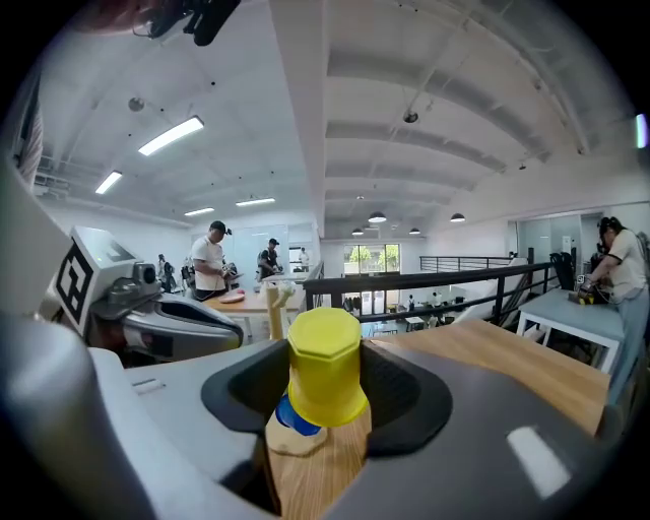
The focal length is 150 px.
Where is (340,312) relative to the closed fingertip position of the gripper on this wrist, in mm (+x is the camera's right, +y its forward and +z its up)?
(19, 0, 18)

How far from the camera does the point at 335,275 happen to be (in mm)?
7176

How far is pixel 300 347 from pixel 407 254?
8.090 metres

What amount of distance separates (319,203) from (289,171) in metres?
2.257

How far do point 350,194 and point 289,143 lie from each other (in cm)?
297.4

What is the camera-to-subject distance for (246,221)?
201.98 inches

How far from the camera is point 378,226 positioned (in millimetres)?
6696

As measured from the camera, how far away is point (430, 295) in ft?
24.821

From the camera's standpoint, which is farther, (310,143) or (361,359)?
(310,143)

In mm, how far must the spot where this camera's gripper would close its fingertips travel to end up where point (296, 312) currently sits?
1099

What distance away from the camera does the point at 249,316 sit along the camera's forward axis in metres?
1.124

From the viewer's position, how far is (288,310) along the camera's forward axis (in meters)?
1.144

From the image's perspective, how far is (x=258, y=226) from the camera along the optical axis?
5.187 m

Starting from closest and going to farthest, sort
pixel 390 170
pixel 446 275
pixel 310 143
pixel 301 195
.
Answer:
pixel 446 275, pixel 310 143, pixel 390 170, pixel 301 195

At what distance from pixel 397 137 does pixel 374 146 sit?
614 mm

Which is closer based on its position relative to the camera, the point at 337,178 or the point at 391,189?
the point at 337,178

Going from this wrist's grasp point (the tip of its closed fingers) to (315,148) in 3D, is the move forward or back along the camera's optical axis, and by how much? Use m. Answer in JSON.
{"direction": "forward", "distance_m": 1.142}

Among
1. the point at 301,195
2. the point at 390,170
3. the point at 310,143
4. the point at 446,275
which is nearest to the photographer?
the point at 446,275

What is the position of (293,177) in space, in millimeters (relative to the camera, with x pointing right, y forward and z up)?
(-978, 4358, 2678)

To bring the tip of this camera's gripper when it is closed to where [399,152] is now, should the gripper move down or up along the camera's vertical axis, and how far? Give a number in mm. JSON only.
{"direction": "up", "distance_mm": 2943}

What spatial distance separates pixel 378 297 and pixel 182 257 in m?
9.496

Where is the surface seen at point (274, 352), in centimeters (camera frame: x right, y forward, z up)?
(-2.8, 7.8, -5.1)

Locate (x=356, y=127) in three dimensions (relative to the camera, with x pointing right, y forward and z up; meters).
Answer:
(0.698, 2.619, 2.915)

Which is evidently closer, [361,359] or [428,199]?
[361,359]

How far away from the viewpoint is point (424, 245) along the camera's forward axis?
22.916 ft

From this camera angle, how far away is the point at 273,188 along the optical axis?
474.0cm

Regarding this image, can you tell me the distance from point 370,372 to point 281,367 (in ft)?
0.178
